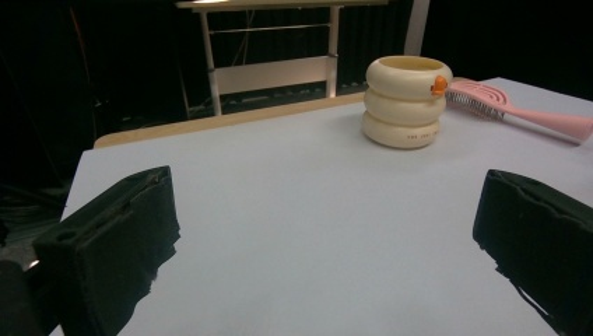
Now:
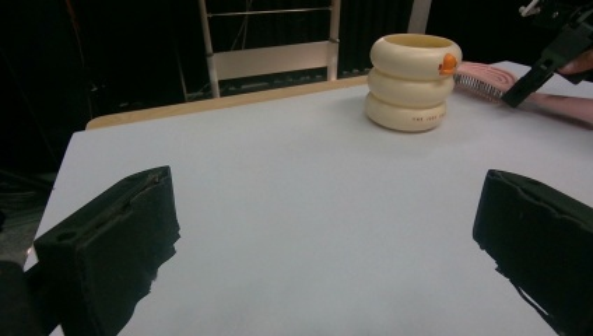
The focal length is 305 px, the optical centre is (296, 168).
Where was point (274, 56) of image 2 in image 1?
[274, 71]
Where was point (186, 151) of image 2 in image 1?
[191, 169]
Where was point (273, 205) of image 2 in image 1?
[274, 221]
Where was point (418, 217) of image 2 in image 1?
[412, 232]
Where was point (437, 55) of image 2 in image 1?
[428, 77]
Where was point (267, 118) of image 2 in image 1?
[268, 136]
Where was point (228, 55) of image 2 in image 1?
[229, 70]
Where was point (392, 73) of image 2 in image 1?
[386, 94]
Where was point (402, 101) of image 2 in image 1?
[396, 120]
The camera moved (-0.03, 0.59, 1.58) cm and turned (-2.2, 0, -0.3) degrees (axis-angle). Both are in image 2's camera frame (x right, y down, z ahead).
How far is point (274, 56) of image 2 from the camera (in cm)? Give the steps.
Same point in image 1: (274, 71)
Lens distortion: small
Without the rotation = (274, 71) rotated by (2.2, 0, 0.3) degrees = (274, 58)
Parallax in y = 58 - 56 = 2 px, too small to triangulate
Depth by eye ~ 178.1 cm
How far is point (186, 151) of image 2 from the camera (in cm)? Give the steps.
Same point in image 1: (191, 169)
Lens distortion: small
Without the rotation = (191, 169) rotated by (2.2, 0, 0.3) degrees = (191, 157)
Parallax in y = 157 - 151 = 6 px, too small to triangulate
Depth by eye ~ 34.0 cm
